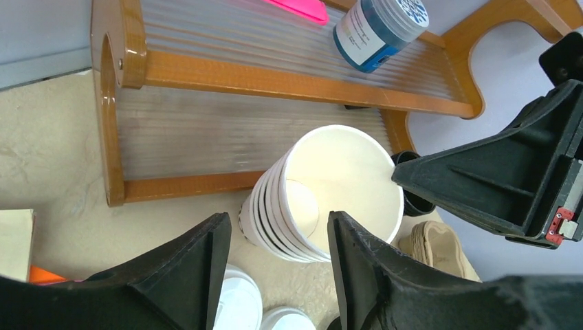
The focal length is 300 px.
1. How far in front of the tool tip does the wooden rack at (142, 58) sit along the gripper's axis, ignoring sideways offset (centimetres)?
7.1 cm
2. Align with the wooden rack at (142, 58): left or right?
Left
